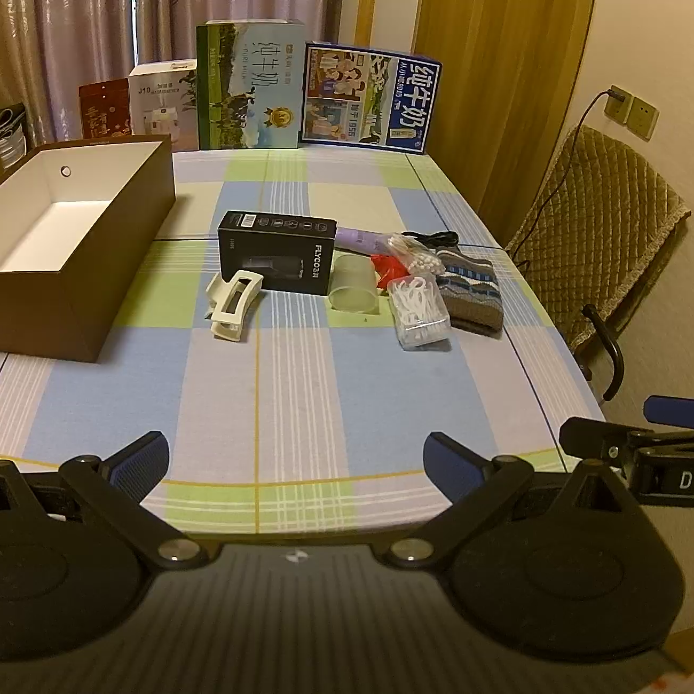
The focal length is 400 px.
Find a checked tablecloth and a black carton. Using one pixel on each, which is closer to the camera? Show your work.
Checked tablecloth: pixel (285, 395), depth ~ 36.0 cm
Black carton: pixel (277, 254), depth ~ 42.4 cm
Comparison: 36.0 < 42.4
Closer to the camera: checked tablecloth
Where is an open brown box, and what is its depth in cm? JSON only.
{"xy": [40, 257], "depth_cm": 47.7}
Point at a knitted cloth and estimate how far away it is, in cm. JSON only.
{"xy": [472, 294], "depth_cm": 44.1}
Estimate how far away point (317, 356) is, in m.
0.394
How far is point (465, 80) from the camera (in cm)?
74.3
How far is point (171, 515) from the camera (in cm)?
27.4
